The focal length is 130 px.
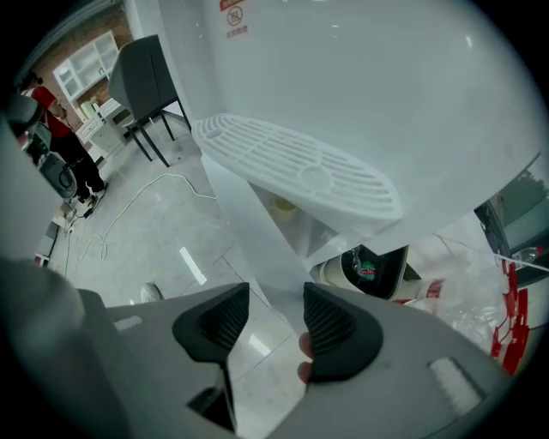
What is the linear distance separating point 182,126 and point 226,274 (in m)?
1.700

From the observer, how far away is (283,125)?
11.4 cm

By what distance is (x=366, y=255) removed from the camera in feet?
1.106

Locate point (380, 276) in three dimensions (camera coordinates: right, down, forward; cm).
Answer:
(32.1, 17.0, 30.3)

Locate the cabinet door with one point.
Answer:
(249, 236)

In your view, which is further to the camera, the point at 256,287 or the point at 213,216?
the point at 213,216

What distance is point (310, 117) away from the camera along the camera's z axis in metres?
0.101

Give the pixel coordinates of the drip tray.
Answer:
(301, 176)

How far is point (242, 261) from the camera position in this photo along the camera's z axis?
0.501m

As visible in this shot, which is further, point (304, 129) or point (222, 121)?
point (222, 121)

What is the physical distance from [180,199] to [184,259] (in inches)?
14.00

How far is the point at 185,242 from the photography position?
537 millimetres

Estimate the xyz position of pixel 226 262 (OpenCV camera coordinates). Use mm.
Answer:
(-188, 176, 498)

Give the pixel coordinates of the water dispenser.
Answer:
(368,76)

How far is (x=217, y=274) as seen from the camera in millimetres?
476

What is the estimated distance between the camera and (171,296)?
42.7 centimetres

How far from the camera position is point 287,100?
98 millimetres

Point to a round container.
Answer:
(364, 268)

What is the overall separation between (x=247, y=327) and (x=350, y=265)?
42.1 cm

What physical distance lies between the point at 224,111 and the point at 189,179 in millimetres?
758

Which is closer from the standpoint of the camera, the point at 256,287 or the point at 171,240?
the point at 256,287
